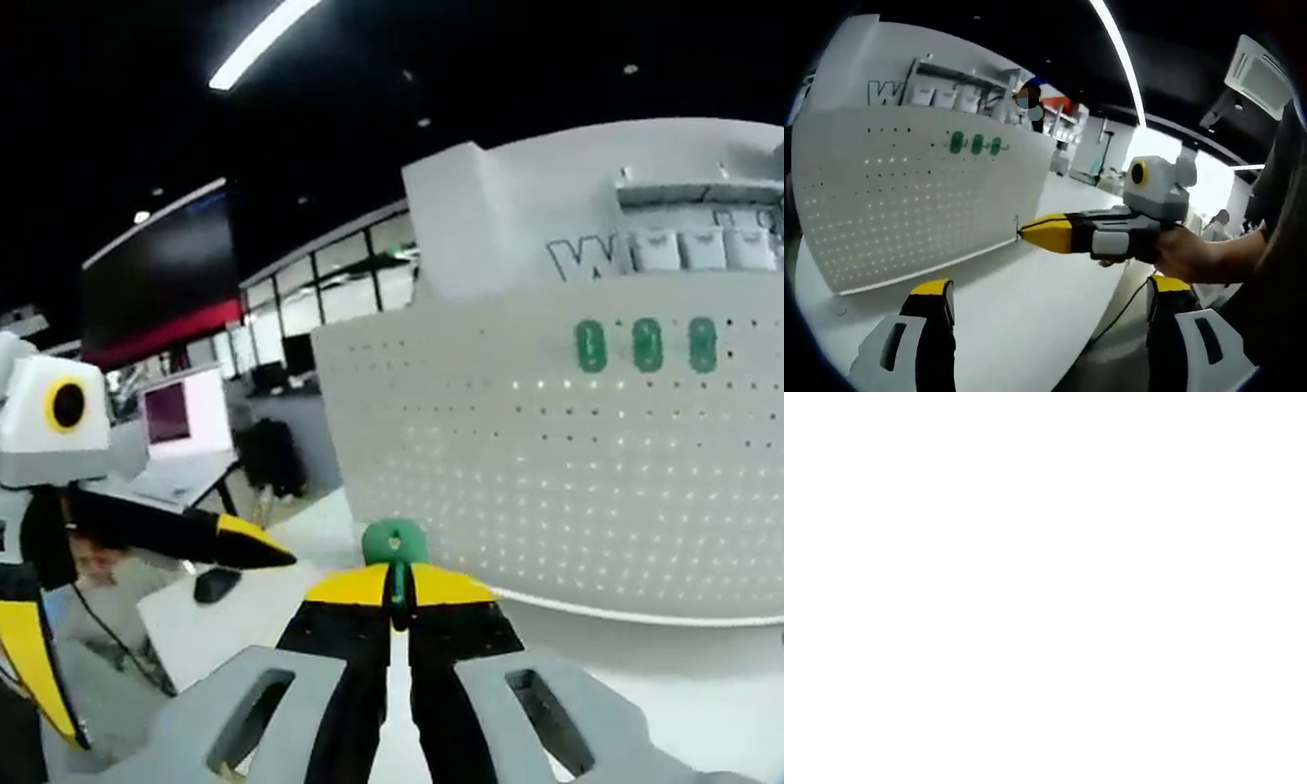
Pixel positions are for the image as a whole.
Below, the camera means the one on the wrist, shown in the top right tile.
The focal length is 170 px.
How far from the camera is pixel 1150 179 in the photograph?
5.90 inches

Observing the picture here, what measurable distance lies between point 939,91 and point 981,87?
1093mm

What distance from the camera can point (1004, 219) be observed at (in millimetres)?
512

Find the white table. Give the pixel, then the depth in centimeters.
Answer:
[1029,310], 34.4 centimeters

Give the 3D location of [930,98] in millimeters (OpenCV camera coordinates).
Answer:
(-1365, -1172, 1424)

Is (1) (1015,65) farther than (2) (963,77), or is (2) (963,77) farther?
(1) (1015,65)

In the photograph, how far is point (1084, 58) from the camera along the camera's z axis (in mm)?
2327

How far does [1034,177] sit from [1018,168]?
3.55 inches

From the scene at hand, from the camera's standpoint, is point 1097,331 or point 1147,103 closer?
point 1097,331

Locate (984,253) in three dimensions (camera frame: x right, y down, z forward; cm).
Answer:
(-19.5, 16.3, 48.6)

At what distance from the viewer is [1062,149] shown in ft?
13.997

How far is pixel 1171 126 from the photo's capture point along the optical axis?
3.822 meters

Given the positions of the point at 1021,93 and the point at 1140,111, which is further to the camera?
the point at 1140,111

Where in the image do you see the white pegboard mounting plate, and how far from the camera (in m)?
[907,196], 0.245 m

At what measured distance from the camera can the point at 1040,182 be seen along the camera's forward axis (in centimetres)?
59.3

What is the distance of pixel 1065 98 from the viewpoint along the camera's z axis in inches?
162.67

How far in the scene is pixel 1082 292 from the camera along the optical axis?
17.51 inches

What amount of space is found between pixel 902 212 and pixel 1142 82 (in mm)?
3973

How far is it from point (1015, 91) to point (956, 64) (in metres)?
1.134
